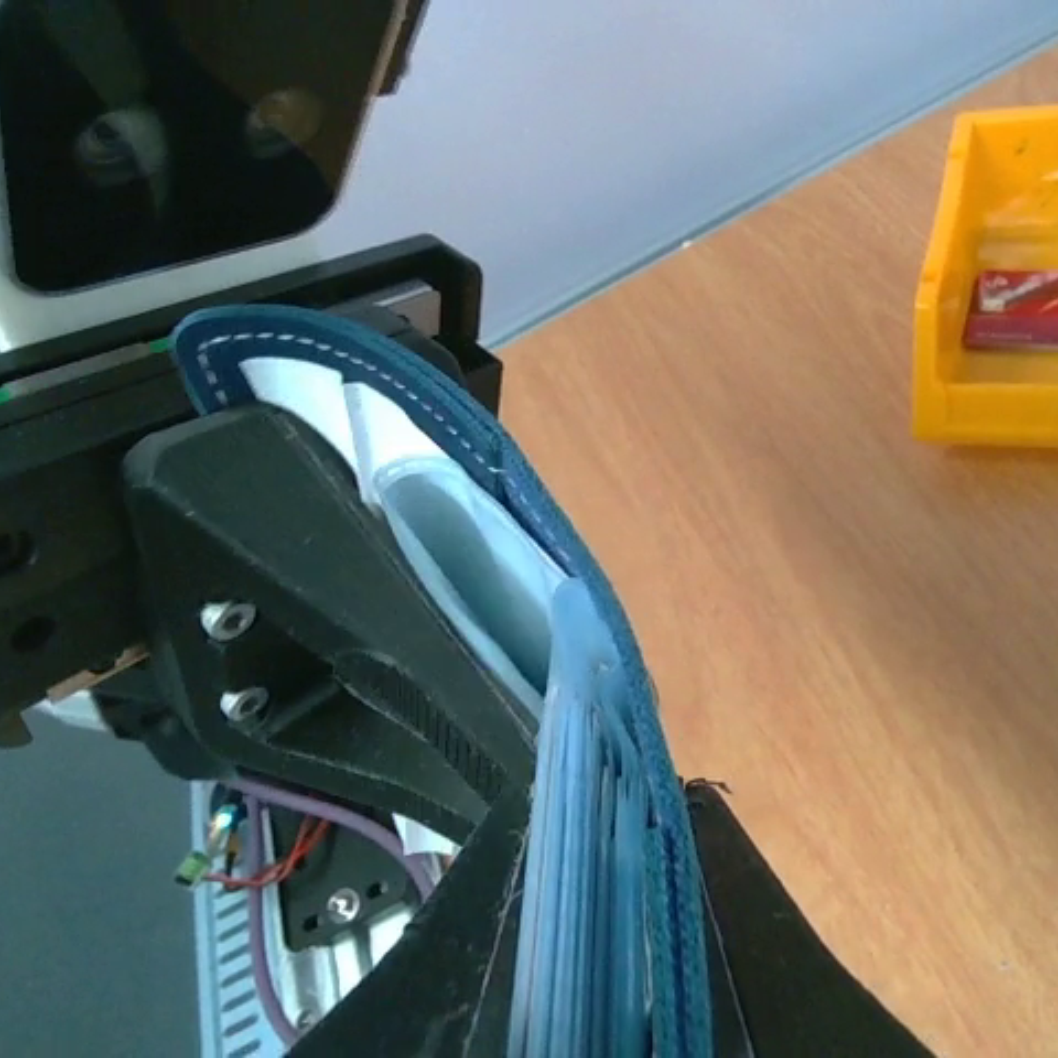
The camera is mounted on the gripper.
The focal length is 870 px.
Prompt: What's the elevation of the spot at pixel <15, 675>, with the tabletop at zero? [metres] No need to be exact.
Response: 0.29

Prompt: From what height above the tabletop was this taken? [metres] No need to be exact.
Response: 0.38

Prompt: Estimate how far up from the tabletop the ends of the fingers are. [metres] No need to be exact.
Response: 0.29

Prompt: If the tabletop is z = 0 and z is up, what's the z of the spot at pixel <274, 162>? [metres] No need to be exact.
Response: 0.33

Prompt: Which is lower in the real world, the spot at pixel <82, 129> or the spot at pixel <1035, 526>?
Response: spot at pixel <1035, 526>

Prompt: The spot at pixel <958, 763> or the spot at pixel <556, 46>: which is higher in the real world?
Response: spot at pixel <556, 46>

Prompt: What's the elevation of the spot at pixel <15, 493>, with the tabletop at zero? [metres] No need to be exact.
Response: 0.32

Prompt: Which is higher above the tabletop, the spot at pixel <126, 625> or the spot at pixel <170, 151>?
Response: spot at pixel <170, 151>

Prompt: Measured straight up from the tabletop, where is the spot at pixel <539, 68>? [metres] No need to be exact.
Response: 0.12

